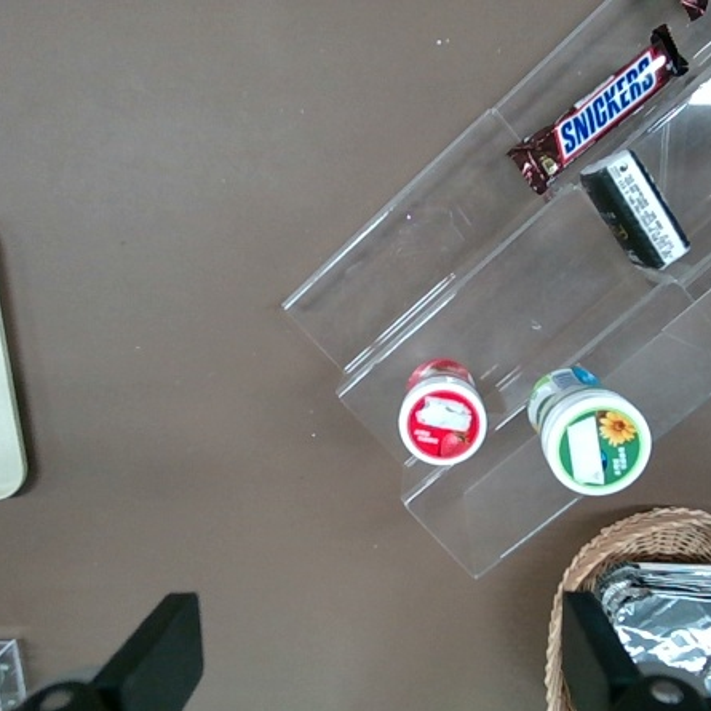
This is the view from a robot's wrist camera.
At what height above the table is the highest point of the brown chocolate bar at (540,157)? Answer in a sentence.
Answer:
The top of the brown chocolate bar at (540,157) is 5.3cm above the table.
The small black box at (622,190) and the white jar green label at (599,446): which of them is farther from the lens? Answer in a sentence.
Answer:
Looking at the small black box at (622,190) and the white jar green label at (599,446), the one further back is the small black box.
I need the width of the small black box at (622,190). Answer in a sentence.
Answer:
To grasp the small black box at (622,190), the gripper must open about 3.6cm.
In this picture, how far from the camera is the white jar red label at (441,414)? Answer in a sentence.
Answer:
In camera coordinates, the white jar red label at (441,414) has a depth of 38.0cm.
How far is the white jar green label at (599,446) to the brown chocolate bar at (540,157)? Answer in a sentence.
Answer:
A string stretched from the white jar green label at (599,446) to the brown chocolate bar at (540,157) would measure 25.3cm.
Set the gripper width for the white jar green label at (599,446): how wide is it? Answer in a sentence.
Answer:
Side to side, the width of the white jar green label at (599,446) is about 4.2cm.
